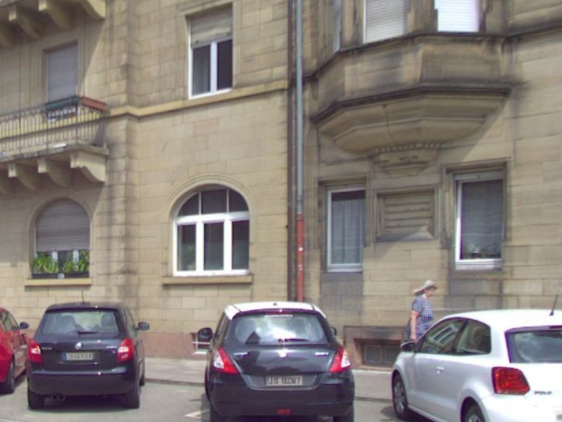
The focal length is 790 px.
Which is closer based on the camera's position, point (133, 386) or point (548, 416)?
point (548, 416)

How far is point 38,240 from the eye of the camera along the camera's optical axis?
732 inches

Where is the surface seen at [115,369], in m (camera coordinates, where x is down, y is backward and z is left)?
(2.08, -10.39, 2.21)

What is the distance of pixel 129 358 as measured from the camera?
10552 millimetres

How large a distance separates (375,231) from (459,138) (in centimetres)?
204

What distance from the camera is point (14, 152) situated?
18.9 meters

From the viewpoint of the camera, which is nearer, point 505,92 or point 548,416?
point 548,416

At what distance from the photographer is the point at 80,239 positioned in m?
18.0

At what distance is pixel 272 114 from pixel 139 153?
10.8 feet

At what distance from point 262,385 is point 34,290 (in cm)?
1111

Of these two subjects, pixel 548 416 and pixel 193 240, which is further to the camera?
pixel 193 240

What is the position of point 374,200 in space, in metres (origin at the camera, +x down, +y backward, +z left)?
(-0.16, -15.08, -1.60)

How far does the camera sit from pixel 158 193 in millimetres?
17256

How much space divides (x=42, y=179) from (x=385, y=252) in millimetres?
8392

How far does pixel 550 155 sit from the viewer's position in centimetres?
1384

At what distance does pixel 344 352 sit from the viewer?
30.8ft

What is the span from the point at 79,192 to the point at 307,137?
5.55 m

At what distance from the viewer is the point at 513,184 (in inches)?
552

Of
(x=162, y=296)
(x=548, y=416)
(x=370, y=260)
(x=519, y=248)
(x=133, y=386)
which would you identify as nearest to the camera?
(x=548, y=416)

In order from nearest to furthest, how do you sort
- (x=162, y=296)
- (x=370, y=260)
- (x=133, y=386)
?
(x=133, y=386) → (x=370, y=260) → (x=162, y=296)

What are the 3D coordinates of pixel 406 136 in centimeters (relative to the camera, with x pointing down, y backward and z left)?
(-118, -1432, -199)

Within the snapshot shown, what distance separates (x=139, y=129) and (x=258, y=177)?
3.27 m

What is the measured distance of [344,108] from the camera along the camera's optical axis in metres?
14.3
